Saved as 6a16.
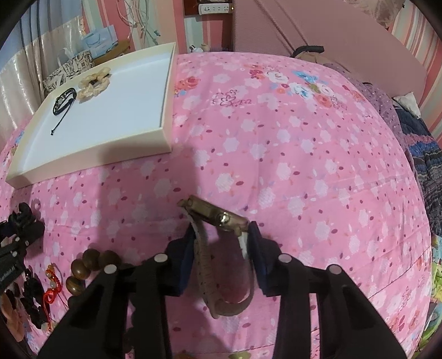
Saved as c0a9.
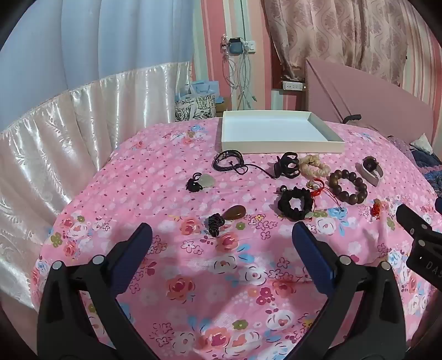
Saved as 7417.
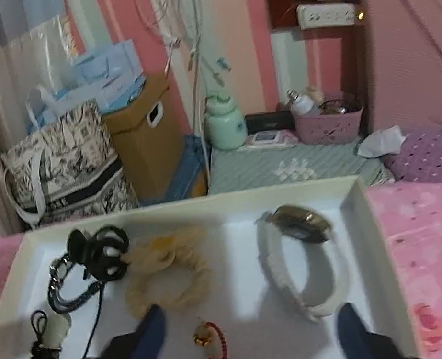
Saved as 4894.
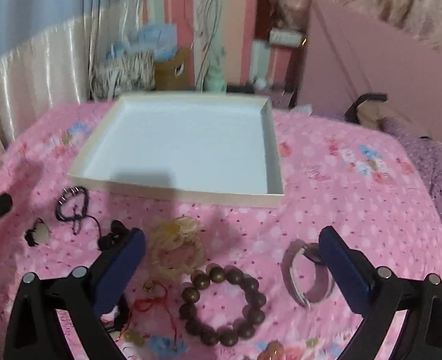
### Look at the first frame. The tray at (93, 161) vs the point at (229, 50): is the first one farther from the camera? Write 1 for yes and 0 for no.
0

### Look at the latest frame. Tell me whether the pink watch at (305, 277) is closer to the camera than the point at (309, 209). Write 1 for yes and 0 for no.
1

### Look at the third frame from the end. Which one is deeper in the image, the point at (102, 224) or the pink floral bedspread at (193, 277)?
Depth comparison of the pink floral bedspread at (193, 277) and the point at (102, 224): the farther is the point at (102, 224).

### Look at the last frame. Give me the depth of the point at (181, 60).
The estimated depth of the point at (181, 60) from the camera is 0.815 meters.

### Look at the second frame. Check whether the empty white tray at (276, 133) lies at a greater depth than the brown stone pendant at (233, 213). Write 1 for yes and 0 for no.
1

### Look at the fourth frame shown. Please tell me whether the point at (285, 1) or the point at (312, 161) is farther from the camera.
Of the point at (285, 1) and the point at (312, 161), the one farther from the camera is the point at (285, 1).

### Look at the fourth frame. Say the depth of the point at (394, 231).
Measured from the camera, the point at (394, 231) is 0.240 meters away.

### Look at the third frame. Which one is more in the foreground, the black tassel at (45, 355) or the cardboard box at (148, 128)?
Between the black tassel at (45, 355) and the cardboard box at (148, 128), the one that comes first in depth is the black tassel.

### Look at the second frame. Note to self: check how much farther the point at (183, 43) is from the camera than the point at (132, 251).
The camera's distance to the point at (183, 43) is greater than its distance to the point at (132, 251) by 0.784 meters.

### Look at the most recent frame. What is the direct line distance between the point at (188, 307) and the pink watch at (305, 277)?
Going straight from the point at (188, 307) to the pink watch at (305, 277) covers 0.137 meters.

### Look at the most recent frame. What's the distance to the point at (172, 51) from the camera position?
The distance between the lens and the point at (172, 51) is 0.788 meters.

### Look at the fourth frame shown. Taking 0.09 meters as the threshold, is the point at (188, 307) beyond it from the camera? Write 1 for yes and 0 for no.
1

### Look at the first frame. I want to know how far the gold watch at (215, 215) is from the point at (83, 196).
As the crow flies, the gold watch at (215, 215) to the point at (83, 196) is 0.143 meters.

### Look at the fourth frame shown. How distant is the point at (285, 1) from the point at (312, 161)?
The segment joining the point at (312, 161) and the point at (285, 1) has a length of 0.787 meters.

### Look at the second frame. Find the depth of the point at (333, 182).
The z-distance from the camera to the point at (333, 182) is 0.273 meters.

